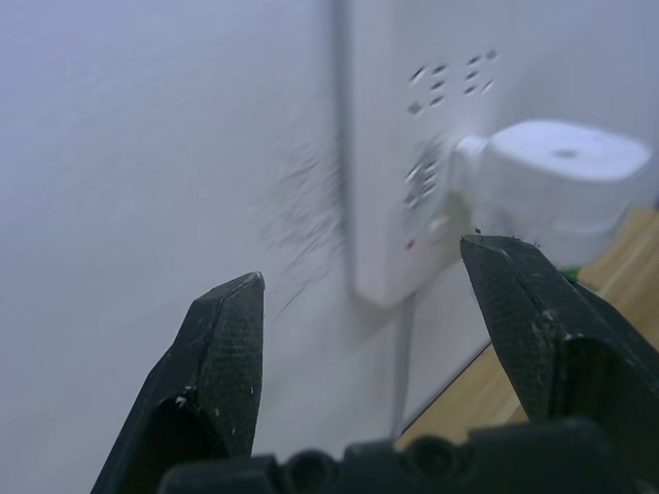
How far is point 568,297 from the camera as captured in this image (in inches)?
2.69

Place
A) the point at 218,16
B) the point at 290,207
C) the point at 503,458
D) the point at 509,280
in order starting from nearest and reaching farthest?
the point at 503,458 → the point at 509,280 → the point at 218,16 → the point at 290,207

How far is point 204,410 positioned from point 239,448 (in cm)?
1.3

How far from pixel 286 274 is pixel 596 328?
6.04 inches

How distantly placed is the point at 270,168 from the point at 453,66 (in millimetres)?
94

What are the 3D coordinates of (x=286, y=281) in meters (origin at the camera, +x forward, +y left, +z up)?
(0.204, 0.022, -0.017)

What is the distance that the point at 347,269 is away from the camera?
0.22 metres

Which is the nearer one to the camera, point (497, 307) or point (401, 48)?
point (497, 307)

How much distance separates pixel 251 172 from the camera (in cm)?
16.9

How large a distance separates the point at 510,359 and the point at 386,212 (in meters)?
0.12

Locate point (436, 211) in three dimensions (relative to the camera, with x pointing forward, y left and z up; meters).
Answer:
(0.218, -0.057, 0.019)

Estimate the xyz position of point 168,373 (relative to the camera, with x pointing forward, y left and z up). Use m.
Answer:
(0.068, 0.027, -0.021)

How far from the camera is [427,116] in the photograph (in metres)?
0.18

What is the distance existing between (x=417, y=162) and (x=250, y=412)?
0.472 feet

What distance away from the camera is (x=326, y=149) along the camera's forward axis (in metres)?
0.18

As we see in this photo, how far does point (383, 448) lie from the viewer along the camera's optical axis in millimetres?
62

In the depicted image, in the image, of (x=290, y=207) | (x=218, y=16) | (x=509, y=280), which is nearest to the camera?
(x=509, y=280)

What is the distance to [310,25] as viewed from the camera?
0.510ft

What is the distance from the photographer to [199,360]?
6.8 cm

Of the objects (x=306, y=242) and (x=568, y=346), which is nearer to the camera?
(x=568, y=346)

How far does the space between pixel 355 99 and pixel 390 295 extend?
11.2cm

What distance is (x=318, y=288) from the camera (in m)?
0.22

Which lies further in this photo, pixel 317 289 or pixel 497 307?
pixel 317 289
